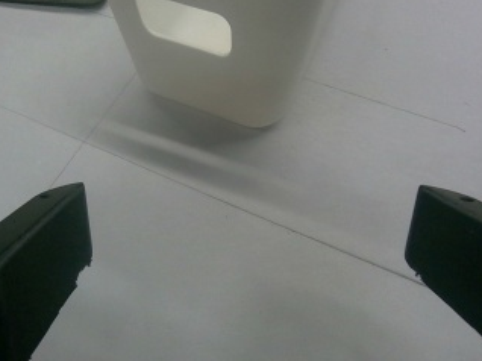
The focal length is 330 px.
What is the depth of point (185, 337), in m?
0.142
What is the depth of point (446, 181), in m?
0.169
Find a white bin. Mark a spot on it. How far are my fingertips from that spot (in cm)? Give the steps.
Where the fingertips would meet: pixel (242, 197), depth ~ 11.2 cm
White bin: pixel (250, 52), depth ~ 12.7 cm
Ahead = object depth - fingertip depth = 12.7 - 11.2 = 1.5 cm
Right of the fingertips ~ 0.5 cm
Down from the fingertips ~ -5.5 cm
Total distance = sqrt(ahead**2 + right**2 + down**2) = sqrt(1.5**2 + 0.5**2 + (-5.5)**2) = 5.7 cm
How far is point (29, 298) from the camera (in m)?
0.065
